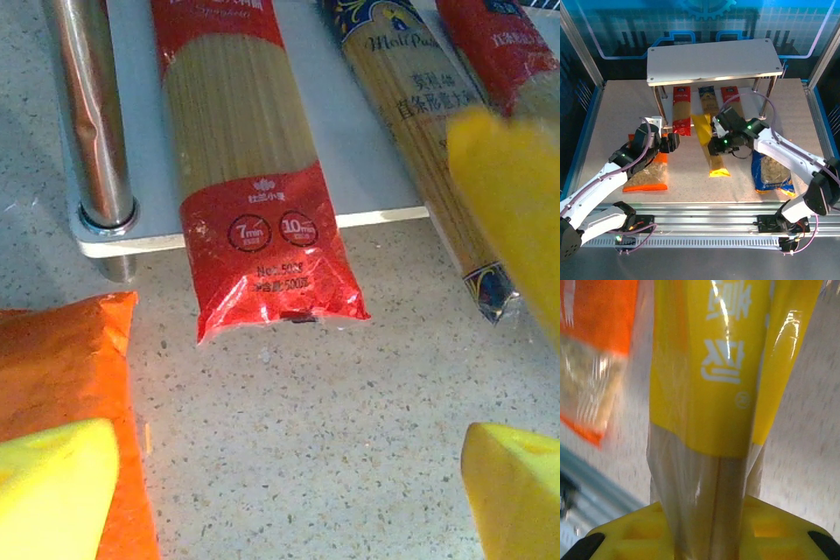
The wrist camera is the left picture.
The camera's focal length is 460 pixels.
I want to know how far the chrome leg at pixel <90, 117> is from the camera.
16.9 centimetres
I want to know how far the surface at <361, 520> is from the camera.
26.2 centimetres
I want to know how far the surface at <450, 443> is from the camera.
29.6 centimetres
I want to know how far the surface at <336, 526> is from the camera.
25.8 centimetres
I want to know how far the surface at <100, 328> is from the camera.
23.6 centimetres
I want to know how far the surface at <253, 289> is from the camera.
21.2 centimetres
